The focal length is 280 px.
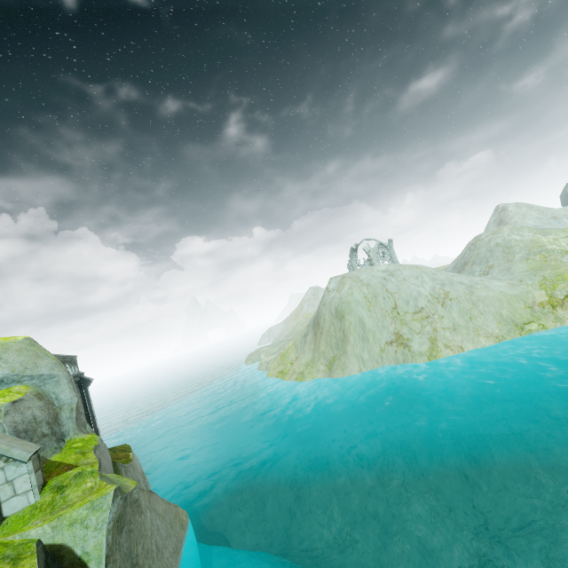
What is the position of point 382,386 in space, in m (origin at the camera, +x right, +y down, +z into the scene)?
(8.06, 8.42, 23.33)

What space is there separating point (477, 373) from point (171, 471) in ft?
79.6

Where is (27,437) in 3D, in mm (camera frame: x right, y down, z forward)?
(-8170, 4868, 9031)

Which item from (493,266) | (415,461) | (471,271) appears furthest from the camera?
(471,271)

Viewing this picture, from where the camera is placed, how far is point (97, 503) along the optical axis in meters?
6.66

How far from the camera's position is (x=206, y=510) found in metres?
19.7

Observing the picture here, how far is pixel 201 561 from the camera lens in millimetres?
12594

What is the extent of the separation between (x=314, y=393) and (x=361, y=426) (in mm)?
6332

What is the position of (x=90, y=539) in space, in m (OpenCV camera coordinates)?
(-4.20, 5.56, 6.18)

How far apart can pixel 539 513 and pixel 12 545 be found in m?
19.3

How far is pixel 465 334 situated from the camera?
21.6 metres

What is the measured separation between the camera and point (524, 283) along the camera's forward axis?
878 inches

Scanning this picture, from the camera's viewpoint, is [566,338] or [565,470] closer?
[565,470]

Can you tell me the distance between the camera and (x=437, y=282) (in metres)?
24.8

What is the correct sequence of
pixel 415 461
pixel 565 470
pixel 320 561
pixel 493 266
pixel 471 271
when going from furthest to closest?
pixel 471 271 > pixel 493 266 > pixel 415 461 > pixel 320 561 > pixel 565 470

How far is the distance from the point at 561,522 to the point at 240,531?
56.6 feet

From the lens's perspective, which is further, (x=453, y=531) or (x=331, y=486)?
(x=331, y=486)

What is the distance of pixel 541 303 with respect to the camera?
20688 millimetres

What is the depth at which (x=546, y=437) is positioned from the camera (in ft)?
48.0

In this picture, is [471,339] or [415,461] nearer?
[415,461]

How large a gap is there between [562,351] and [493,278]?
29.6 feet

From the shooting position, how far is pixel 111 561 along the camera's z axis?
620cm

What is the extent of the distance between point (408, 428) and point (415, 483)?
297 centimetres
